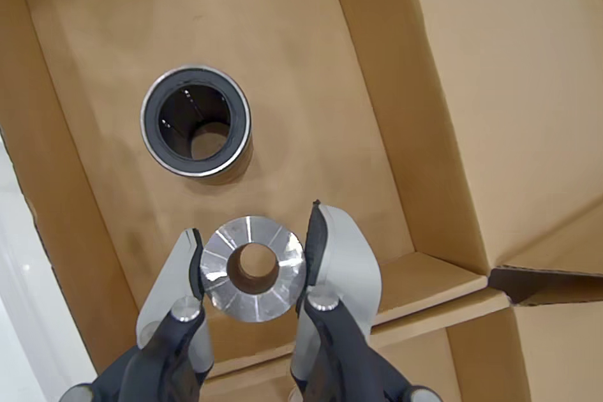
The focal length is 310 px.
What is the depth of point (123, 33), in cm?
19.8
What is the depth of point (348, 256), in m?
0.088
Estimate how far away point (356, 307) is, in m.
0.086
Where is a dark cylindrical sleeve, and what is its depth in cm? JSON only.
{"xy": [196, 119], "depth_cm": 18.5}
